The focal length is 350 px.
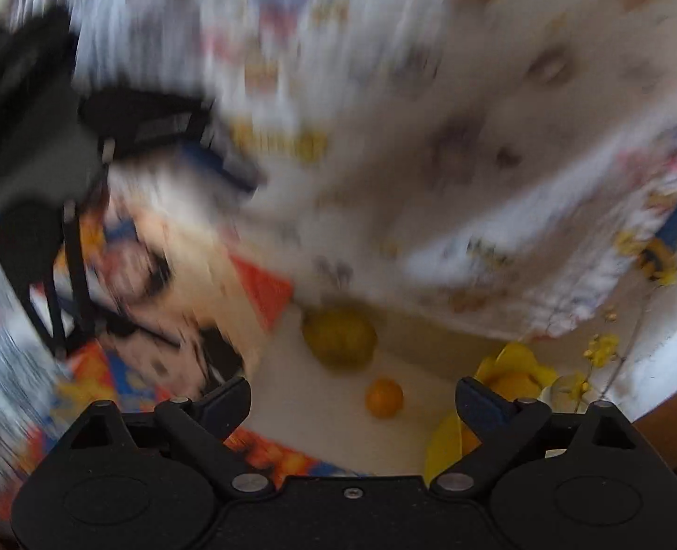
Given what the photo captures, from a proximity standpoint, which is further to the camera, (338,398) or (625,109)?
(338,398)

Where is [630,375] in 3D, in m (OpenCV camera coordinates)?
(0.340, 0.112, 0.291)

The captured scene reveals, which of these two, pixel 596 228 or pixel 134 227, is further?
pixel 134 227

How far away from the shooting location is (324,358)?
1.004 ft

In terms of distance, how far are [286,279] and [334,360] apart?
0.323 feet

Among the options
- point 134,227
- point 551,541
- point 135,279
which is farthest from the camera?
point 134,227

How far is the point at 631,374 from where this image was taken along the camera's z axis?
0.29 metres

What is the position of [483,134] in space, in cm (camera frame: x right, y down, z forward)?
(9.8, -9.8, 21.3)

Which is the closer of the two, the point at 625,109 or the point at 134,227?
the point at 625,109

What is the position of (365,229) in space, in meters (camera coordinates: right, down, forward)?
(0.021, -0.036, 0.278)

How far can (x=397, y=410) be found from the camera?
29.9 cm

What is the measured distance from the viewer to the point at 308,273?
0.33 meters

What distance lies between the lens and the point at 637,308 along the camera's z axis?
8.94 inches

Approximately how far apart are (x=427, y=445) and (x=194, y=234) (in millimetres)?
318

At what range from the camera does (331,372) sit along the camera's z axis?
12.59 inches

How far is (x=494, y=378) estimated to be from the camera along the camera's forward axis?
0.873 feet

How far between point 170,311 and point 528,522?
1.027ft

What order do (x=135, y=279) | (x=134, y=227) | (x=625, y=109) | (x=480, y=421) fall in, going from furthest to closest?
1. (x=134, y=227)
2. (x=135, y=279)
3. (x=625, y=109)
4. (x=480, y=421)

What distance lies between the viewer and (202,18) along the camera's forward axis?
0.17 meters

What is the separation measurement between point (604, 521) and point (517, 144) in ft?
0.77

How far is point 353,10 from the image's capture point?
156mm

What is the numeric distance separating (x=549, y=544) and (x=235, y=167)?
258mm

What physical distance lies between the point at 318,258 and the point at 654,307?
33.5 centimetres
